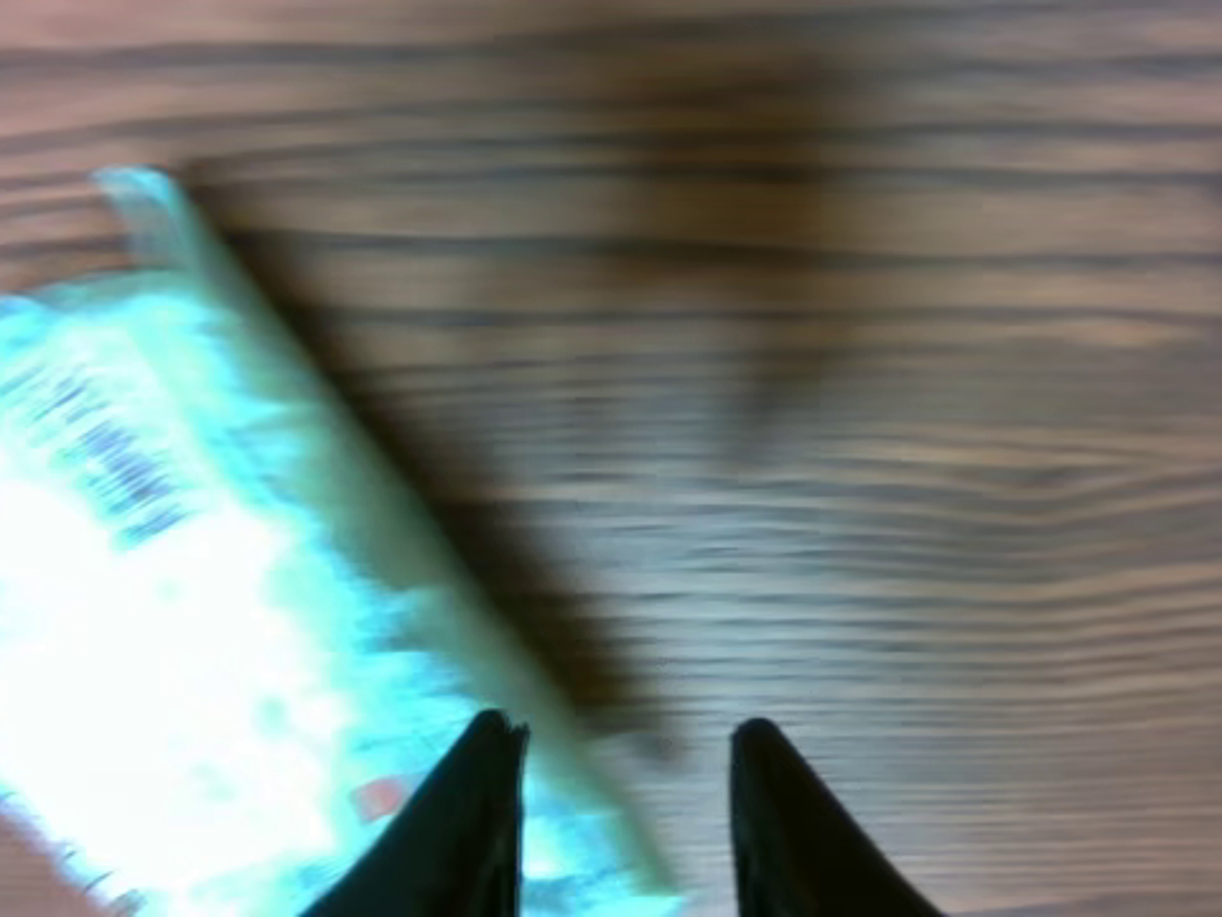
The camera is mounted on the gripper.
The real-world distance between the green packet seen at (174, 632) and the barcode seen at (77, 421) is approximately 2.8 centimetres.
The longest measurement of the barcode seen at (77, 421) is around 2.3 centimetres.
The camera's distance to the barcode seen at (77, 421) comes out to 9.6 centimetres.
